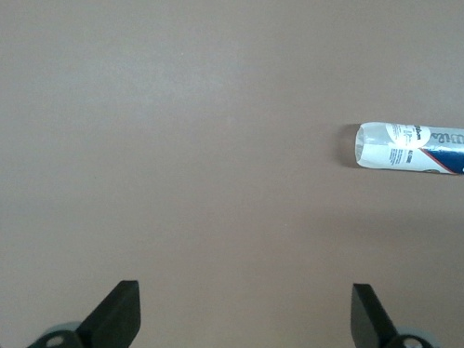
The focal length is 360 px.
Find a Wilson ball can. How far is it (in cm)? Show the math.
Pixel: (384, 145)
Opposite edges: (427, 171), (430, 127)
Span in the image = √((430 − 427)² + (171 − 127)²) = 44 px
Physical span ≈ 7.1 cm
Distance = focal length × physical span / span in the image = 360 × 7.1 / 44 = 58.1 cm
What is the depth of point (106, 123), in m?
0.64
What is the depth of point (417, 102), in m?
0.62
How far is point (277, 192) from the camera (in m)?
0.65
